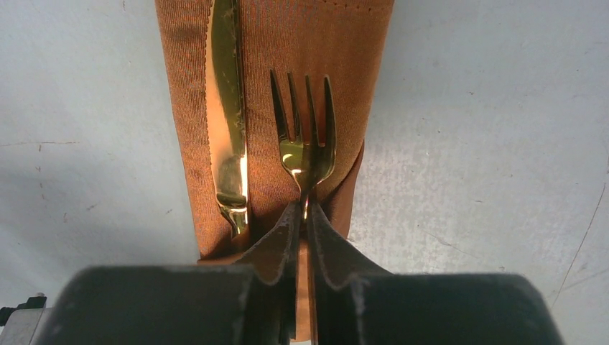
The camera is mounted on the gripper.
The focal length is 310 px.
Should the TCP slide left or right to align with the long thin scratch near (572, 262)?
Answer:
The long thin scratch near (572, 262)? right.
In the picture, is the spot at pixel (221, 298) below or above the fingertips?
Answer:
In the picture, the spot at pixel (221, 298) is below the fingertips.
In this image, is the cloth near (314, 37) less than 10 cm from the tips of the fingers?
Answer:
yes
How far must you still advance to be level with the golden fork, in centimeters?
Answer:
Approximately 1.5 cm.
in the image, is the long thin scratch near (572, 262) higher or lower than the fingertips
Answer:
The long thin scratch near (572, 262) is lower in the image.
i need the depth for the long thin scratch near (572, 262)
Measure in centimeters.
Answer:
Somewhere near 16.6 cm.
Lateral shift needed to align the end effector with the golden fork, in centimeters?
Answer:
About 0.2 cm right.
